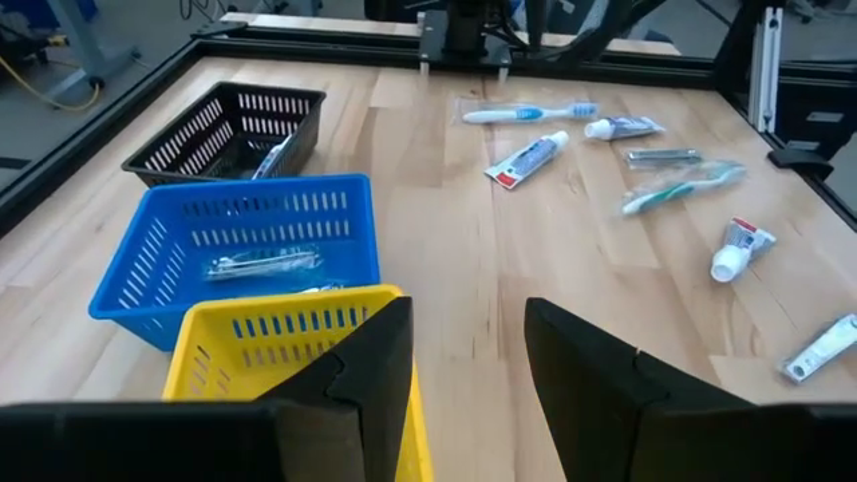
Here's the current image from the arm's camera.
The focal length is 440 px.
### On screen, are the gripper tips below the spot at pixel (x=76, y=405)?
no

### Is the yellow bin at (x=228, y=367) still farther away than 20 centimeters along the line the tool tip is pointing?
no

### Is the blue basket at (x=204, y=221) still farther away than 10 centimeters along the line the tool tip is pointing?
yes

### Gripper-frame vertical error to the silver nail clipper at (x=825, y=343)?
down 10.7 centimeters

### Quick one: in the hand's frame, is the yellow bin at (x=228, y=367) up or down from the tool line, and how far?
down 9.4 centimeters

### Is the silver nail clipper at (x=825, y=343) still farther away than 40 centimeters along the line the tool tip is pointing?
no

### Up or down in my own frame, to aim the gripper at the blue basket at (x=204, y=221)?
down

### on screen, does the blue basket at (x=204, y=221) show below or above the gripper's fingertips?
above

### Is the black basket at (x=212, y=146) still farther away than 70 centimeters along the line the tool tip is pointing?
no

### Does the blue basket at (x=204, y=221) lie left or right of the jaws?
left

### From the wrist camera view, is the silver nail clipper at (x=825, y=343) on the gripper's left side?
no

